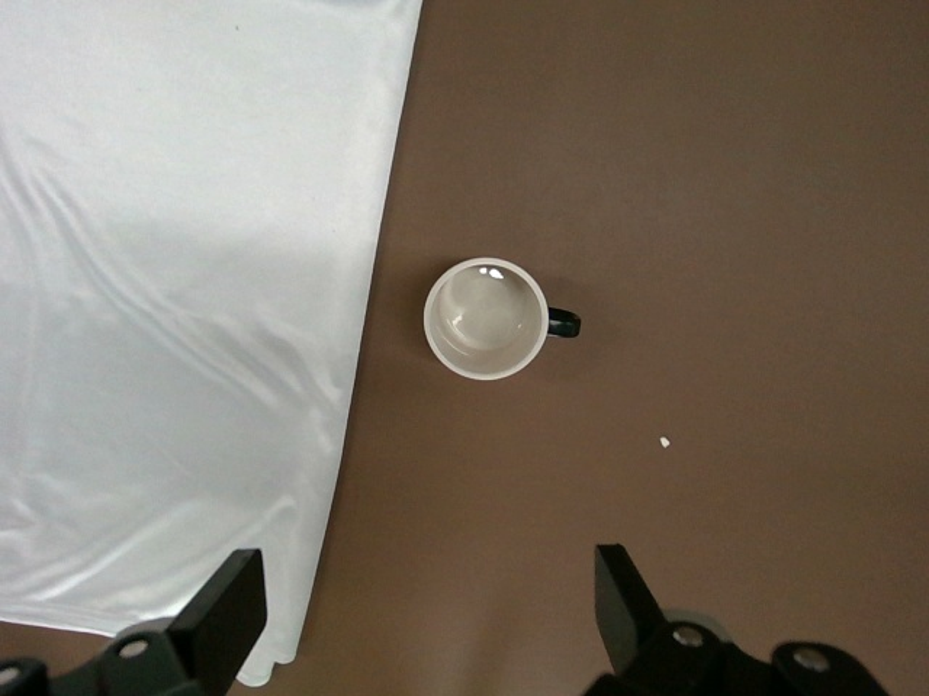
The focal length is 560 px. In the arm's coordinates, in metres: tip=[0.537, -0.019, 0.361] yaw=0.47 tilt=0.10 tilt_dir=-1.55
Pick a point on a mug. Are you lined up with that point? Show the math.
Mug: pixel (488, 318)
Spot straight below the gripper: (469, 334)
Offset right in the picture ~ 0.018 m
Offset up in the picture ~ 0.015 m
Picture right, in the arm's axes = (cos(yaw), sin(yaw)) = (cos(0.47), sin(0.47)) = (0.892, 0.453)
Picture up, in the arm's axes = (-sin(yaw), cos(yaw)) = (-0.453, 0.892)
Move = offset right * picture right + offset up * picture up = 0.018 * (0.892, 0.453) + 0.015 * (-0.453, 0.892) = (0.009, 0.022) m
Target = tip + move = (0.537, -0.019) + (0.009, 0.022) = (0.546, 0.003) m
Length of the move = sqrt(0.009**2 + 0.022**2) = 0.024 m
Lined up (within 0.02 m)? 0.024 >= 0.02, so no
